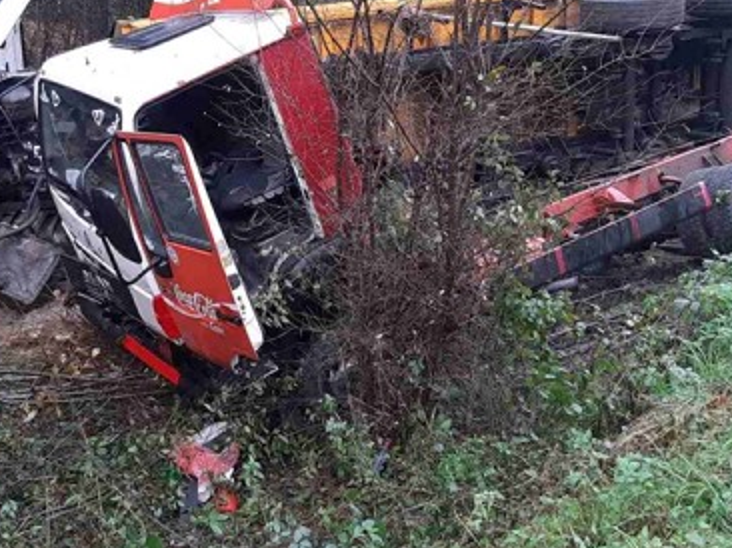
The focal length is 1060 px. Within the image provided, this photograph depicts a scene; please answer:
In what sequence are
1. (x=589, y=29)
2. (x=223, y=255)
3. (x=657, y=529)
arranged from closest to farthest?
(x=657, y=529) < (x=223, y=255) < (x=589, y=29)

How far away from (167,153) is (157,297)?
2.77 ft

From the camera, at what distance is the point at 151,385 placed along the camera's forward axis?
6111 mm

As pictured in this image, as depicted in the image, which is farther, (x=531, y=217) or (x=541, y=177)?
(x=541, y=177)

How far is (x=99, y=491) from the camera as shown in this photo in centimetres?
489

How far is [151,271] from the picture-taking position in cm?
515

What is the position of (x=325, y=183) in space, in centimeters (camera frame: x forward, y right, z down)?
(517, -20, -44)

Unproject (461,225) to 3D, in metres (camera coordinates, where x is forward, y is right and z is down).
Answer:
(4.91, 0.43, -0.23)

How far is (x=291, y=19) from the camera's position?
5.37m

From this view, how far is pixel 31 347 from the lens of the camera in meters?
6.59

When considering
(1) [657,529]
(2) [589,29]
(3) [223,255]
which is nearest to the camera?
(1) [657,529]

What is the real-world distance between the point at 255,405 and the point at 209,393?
429mm

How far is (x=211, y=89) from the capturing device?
18.2ft

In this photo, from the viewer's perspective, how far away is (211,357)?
5.31m

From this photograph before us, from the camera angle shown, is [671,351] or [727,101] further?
[727,101]

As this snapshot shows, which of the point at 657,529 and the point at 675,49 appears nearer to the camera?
the point at 657,529

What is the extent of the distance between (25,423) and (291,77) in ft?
7.71

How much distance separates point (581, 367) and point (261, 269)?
1.66 meters

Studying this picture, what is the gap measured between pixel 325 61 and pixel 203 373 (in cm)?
187

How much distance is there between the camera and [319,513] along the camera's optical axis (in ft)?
14.9

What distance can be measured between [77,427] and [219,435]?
2.83 feet

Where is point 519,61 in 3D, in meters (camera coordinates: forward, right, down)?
(5.58, 0.79, -1.11)

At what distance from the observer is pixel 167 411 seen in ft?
19.5
